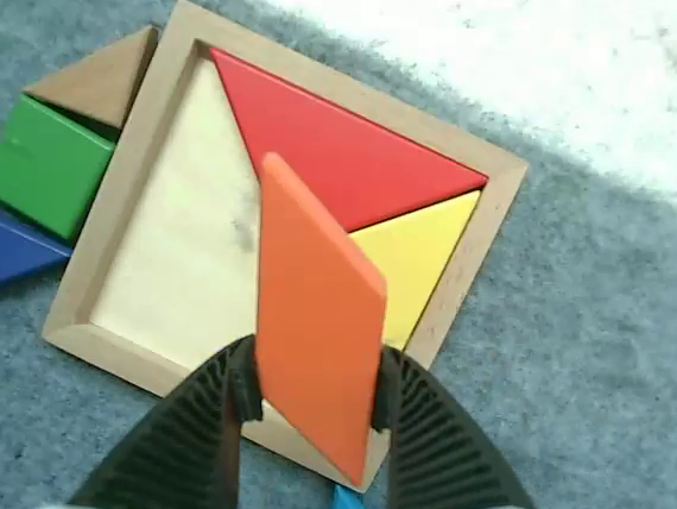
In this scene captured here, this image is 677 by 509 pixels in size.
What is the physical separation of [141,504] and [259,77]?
0.123 metres

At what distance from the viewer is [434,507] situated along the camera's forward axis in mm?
79

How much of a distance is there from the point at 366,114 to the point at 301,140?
2.1cm

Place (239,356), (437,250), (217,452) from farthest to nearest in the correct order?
(437,250), (239,356), (217,452)

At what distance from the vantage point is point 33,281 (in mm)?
179

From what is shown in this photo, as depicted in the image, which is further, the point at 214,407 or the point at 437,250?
the point at 437,250

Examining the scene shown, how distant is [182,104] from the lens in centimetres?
16.8

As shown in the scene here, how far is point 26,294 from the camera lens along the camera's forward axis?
0.179 meters

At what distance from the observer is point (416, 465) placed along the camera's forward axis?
0.087 m

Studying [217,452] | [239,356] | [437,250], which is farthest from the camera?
[437,250]

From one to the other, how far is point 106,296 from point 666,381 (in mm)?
183

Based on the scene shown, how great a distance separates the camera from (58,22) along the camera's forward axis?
0.172 m

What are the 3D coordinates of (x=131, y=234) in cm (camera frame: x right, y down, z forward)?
(-6.7, -0.6, 17.3)

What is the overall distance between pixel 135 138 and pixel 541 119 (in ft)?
0.412

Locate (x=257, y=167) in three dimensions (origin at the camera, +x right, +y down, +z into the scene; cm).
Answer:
(-2.5, -2.7, 16.4)

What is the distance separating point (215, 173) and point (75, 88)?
48 millimetres

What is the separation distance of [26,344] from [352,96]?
0.135m

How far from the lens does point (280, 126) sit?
0.163m

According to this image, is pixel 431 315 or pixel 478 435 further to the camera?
pixel 431 315

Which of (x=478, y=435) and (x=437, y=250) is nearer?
(x=478, y=435)

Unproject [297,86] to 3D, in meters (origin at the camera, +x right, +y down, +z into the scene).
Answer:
(-0.012, -0.051, 0.162)

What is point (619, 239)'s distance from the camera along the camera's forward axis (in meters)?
0.170

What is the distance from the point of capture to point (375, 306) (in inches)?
4.22
